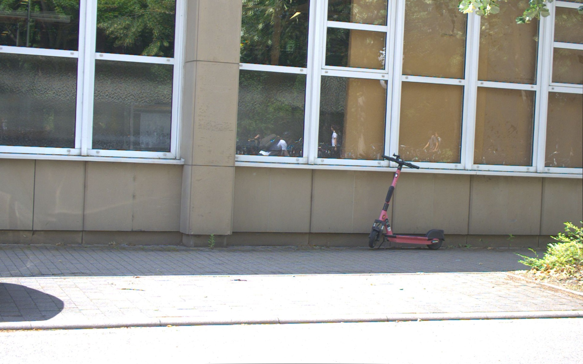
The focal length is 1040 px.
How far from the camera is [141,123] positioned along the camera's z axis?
13.8 m

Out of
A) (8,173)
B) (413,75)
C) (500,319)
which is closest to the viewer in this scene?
(500,319)

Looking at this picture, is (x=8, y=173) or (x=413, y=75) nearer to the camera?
(x=8, y=173)

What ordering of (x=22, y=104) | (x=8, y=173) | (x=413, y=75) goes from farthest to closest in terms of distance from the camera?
1. (x=413, y=75)
2. (x=22, y=104)
3. (x=8, y=173)

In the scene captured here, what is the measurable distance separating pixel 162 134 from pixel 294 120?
1.92 m

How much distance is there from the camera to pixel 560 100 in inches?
588

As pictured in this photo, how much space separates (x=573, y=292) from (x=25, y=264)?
5.74 metres

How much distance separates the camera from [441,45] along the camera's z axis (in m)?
14.2

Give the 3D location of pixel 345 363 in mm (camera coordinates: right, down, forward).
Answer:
(393, 1286, 7273)

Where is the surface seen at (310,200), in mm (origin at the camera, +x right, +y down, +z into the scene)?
(263, 286, 13334)

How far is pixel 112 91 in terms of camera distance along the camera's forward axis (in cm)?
1244

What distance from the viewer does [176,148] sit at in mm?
12719

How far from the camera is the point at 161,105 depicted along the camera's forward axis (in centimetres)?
1452

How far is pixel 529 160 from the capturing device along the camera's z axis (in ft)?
48.5

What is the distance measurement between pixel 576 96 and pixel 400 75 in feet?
9.27

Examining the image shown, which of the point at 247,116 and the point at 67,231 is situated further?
the point at 247,116

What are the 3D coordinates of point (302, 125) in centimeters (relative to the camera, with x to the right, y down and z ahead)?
(18, -74, 1451)

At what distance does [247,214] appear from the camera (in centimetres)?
1304

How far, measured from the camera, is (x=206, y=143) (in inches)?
490

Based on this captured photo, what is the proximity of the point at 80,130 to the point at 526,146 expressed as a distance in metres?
6.18

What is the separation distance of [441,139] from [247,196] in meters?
2.95

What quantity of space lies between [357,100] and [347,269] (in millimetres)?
2837

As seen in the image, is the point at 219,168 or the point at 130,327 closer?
the point at 130,327
